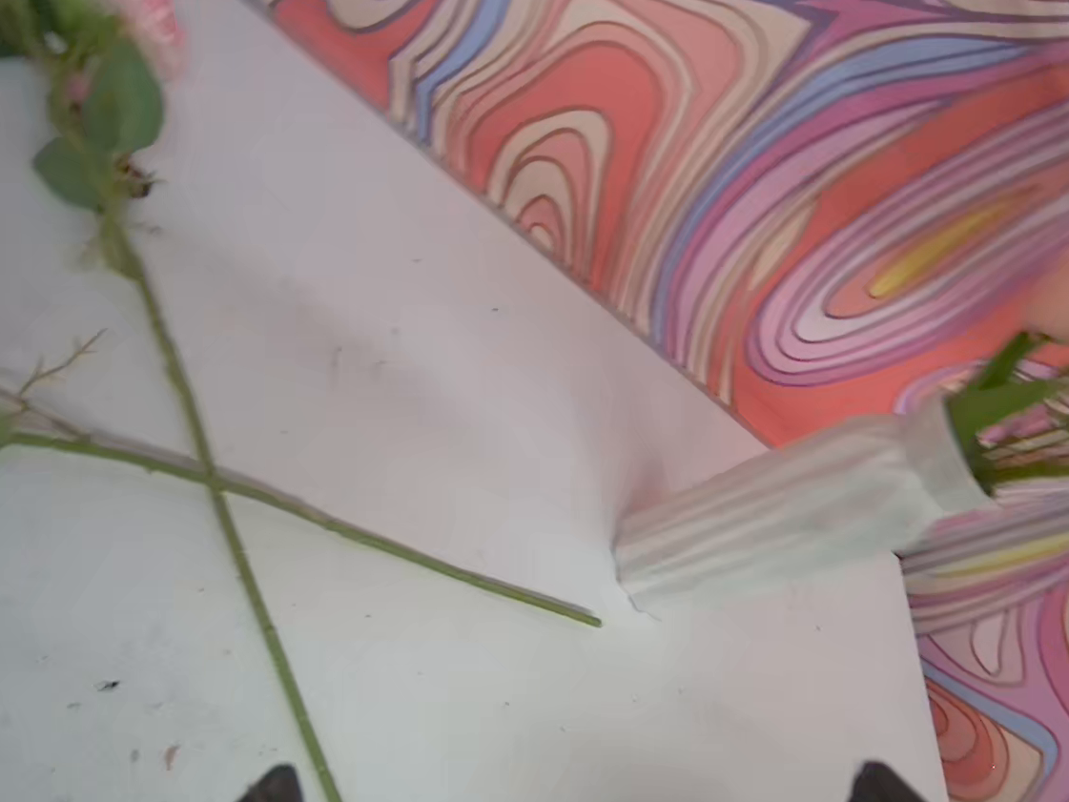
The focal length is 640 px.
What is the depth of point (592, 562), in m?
0.464
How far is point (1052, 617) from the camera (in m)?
0.790
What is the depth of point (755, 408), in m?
0.745
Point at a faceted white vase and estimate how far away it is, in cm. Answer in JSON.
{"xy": [833, 500], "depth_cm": 37.1}
